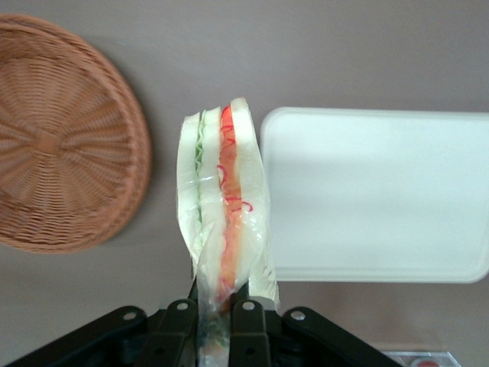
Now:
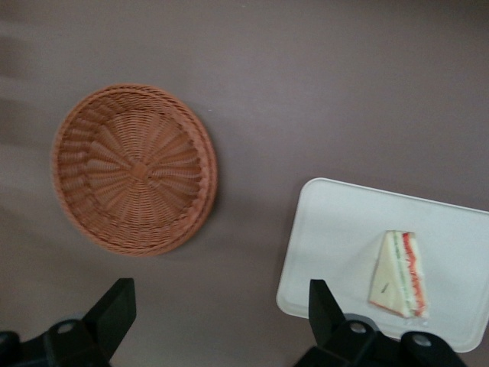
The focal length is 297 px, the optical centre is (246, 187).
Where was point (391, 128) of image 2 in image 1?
[365, 25]
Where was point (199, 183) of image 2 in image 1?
[131, 145]
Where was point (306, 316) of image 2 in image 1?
[295, 278]
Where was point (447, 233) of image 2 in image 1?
[446, 150]
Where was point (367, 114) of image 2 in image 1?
[331, 10]
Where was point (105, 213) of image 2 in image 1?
[21, 206]
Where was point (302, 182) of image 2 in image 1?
[260, 118]
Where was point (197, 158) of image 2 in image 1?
[119, 112]
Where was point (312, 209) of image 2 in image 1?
[280, 151]
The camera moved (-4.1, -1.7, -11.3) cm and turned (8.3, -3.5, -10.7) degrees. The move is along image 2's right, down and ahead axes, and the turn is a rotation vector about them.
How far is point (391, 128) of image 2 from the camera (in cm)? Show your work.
In image 1: (365, 25)
Lens distortion: small
Without the rotation = (365, 25) rotated by (-8.3, 3.5, 10.7) degrees = (402, 98)
Parallax in y = 98 − 128 = -30 px
Pixels from centre = 98 − 187 = -89 px
Depth = (focal length × move down − pixels from centre × move ahead) ÷ parallax = (297 × (-1.7) − (-89) × (-11.3)) ÷ (-30) = (-504.9 − 1005.7) ÷ (-30) = -1510.6 ÷ (-30) = 50.4 cm
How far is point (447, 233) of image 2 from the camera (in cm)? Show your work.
In image 1: (446, 150)
Lens distortion: small
Without the rotation = (446, 150) rotated by (-8.3, 3.5, 10.7) degrees = (473, 234)
Parallax in x = 473 − 447 = 26 px
Pixels from centre = 473 − 246 = 227 px
Depth = (focal length × move right − pixels from centre × move ahead) ÷ parallax = (297 × (-4.1) − 227 × (-11.3)) ÷ 26 = (-1217.7 − (-2565.1)) ÷ 26 = 1347.4 ÷ 26 = 51.8 cm
